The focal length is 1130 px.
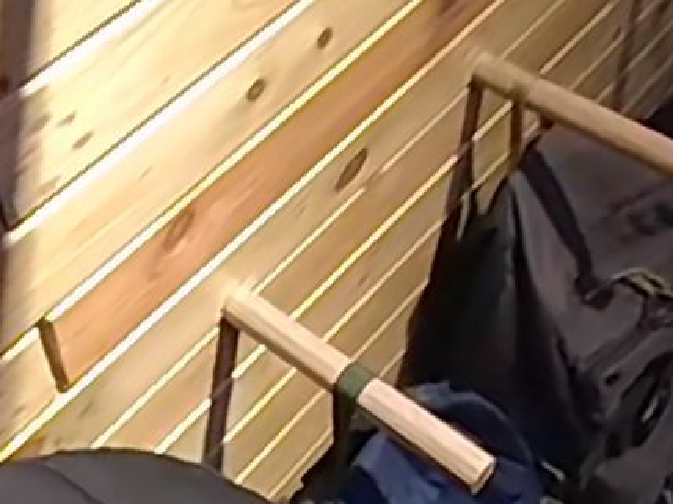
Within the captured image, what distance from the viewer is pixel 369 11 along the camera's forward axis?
0.716 meters

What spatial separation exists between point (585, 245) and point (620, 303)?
0.206ft

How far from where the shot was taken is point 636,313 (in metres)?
0.983

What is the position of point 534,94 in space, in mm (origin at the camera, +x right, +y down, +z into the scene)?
(156, -124, 896)

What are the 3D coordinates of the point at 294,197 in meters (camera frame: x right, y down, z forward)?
(-0.030, -0.039, 0.804)

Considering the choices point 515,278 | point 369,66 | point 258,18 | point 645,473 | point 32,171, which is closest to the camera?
point 32,171

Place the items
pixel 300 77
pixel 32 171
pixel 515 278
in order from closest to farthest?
pixel 32 171 < pixel 300 77 < pixel 515 278

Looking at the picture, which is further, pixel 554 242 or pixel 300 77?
pixel 554 242

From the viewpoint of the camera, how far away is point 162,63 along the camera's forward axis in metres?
0.573

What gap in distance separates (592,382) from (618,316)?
0.225 feet

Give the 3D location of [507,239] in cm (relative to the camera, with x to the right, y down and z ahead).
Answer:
(14.4, -1.1, 95.6)

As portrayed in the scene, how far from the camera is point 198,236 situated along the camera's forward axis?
687mm

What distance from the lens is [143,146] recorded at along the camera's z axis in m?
0.584

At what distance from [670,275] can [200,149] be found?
0.542 meters

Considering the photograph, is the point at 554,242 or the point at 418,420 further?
the point at 554,242

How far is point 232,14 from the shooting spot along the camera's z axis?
60.0 centimetres

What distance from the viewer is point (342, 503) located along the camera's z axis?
77.6 centimetres

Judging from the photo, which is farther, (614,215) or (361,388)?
(614,215)

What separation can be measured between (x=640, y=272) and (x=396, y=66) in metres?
0.309

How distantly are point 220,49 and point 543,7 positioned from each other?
54.2cm

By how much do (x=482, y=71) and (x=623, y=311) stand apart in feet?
0.815

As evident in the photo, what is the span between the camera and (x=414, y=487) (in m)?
0.816

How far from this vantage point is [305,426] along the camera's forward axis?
3.310ft
